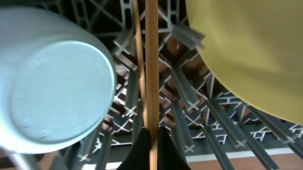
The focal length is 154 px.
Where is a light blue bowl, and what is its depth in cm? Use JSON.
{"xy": [56, 90], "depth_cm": 10.6}
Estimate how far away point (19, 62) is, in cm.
8.5
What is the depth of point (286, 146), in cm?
26.1
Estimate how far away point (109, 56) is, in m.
0.138
